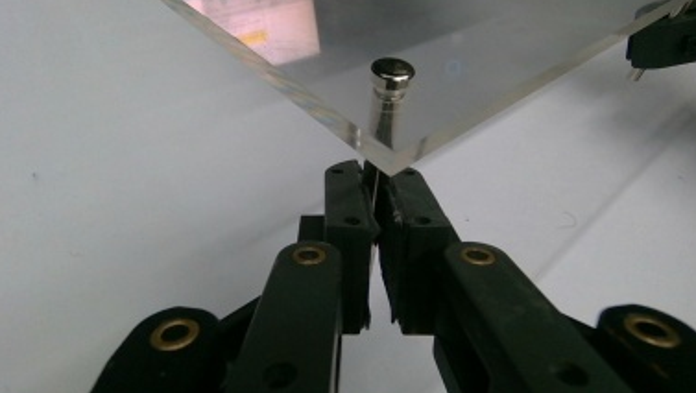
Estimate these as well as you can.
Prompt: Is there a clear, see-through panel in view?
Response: Yes, a clear panel with a pointed corner is in view above your gripper.

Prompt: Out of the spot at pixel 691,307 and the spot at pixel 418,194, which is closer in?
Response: spot at pixel 418,194

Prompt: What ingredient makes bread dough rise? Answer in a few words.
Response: Usually yeast

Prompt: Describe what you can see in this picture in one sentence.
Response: Your black gripper's jaws are near the corner of a transparent sheet with a shiny metal fitting, above a pale white surface.

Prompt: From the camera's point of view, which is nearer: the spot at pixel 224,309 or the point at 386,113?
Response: point at 386,113

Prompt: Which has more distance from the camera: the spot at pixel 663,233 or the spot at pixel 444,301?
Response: spot at pixel 663,233

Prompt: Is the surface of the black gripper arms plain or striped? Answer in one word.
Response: Plain

